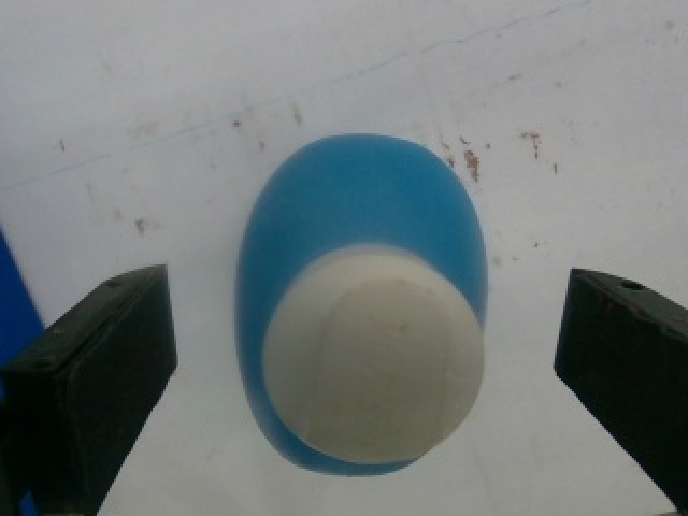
For a 60 mm opening, is the white cap near (373, 340) narrow enough?
A) Yes B) No
Answer: A)
Estimate how far from the lens the white cap near (373, 340) is.
A) 38 mm B) 167 mm C) 102 mm D) 62 mm
Answer: D)
